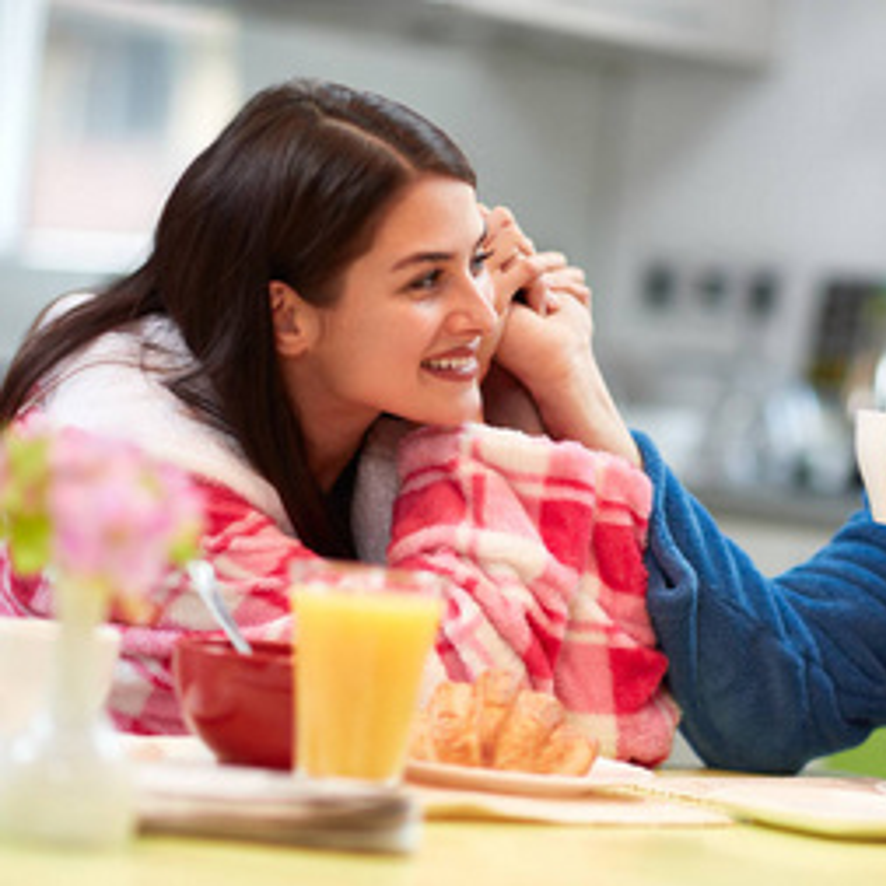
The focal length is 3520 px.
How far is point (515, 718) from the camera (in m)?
1.928
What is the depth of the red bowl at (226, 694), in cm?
180.0
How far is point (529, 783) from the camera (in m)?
1.886
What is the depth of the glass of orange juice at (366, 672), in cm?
174.6
